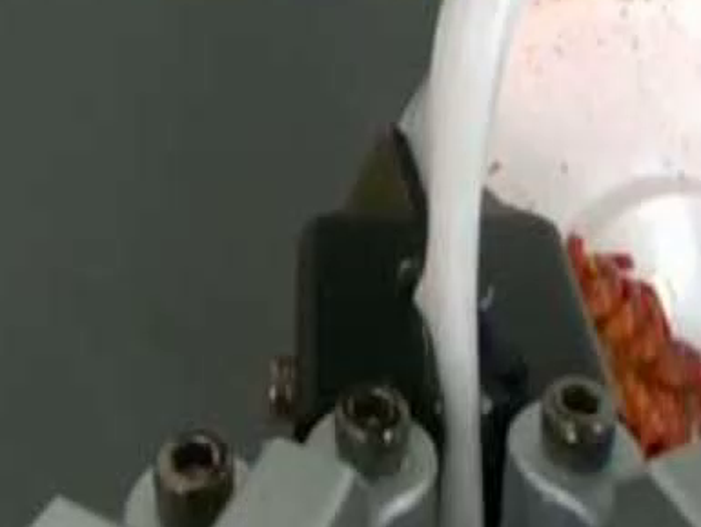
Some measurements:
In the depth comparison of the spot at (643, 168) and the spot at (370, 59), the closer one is the spot at (643, 168).
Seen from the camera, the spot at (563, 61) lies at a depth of 20 centimetres.
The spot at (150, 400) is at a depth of 36 centimetres.
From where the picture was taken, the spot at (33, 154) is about 38 centimetres away.
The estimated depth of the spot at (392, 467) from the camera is 10 centimetres.
